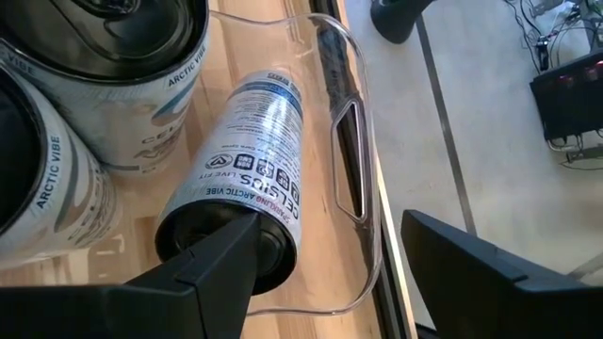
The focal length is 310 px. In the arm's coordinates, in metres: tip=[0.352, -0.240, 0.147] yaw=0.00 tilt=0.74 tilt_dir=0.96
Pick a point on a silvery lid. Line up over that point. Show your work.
Silvery lid: pixel (107, 55)
Spot straight below the gripper: (232, 230)
Gap right in the image ≈ -0.079 m
Gap up in the image ≈ 0.055 m
Image right, in the arm's axes = (cos(yaw), sin(yaw)) = (cos(0.00), sin(0.00)) = (1.000, 0.000)
Image up, in the arm's axes = (-sin(yaw), cos(yaw)) = (0.000, 1.000)
Move = gap right · image right + gap up · image up = -0.079 · (1.000, 0.000) + 0.055 · (0.000, 1.000) = (-0.079, 0.055) m
New position = tip + move = (0.352, -0.240) + (-0.079, 0.055) = (0.273, -0.185) m
Length of the move = √((-0.079)² + 0.055²) = 0.096 m
Lined up before the move (within 0.02 m)? 0.096 ≥ 0.02, so no
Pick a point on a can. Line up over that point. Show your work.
Can: pixel (241, 182)
Spot straight below the gripper: (232, 230)
Gap right in the image ≈ -0.033 m (measured in the arm's xy plane; from this camera angle, the point appears right of the landing spot)
Gap up in the image ≈ 0.013 m
Image right, in the arm's axes = (cos(yaw), sin(yaw)) = (cos(0.00), sin(0.00)) = (1.000, 0.000)
Image up, in the arm's axes = (-sin(yaw), cos(yaw)) = (0.000, 1.000)
Move = gap right · image right + gap up · image up = -0.033 · (1.000, 0.000) + 0.013 · (0.000, 1.000) = (-0.033, 0.013) m
New position = tip + move = (0.352, -0.240) + (-0.033, 0.013) = (0.319, -0.227) m
Length of the move = √((-0.033)² + 0.013²) = 0.035 m
Lined up before the move (within 0.02 m)? 0.035 ≥ 0.02, so no
